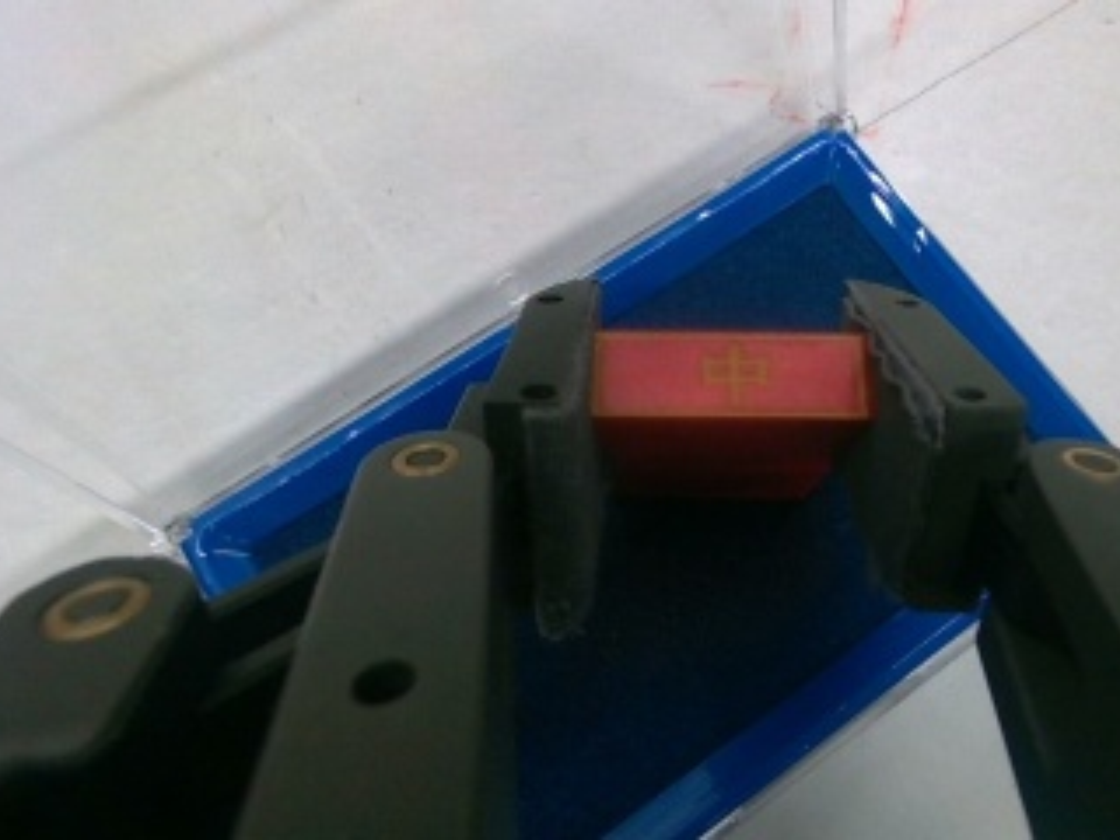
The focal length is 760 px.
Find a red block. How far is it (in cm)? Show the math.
Position in the image: (733, 411)
Endpoints: (596, 414), (869, 414)
Size in the image = 869 - 596 = 273 px
True size ~ 3.2 cm
Distance from the camera = focal length * true size / size in the image = 760 * 3.2 / 273 = 8.9 cm
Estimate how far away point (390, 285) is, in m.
0.15
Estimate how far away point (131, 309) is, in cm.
14.5
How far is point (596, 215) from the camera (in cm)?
15.2
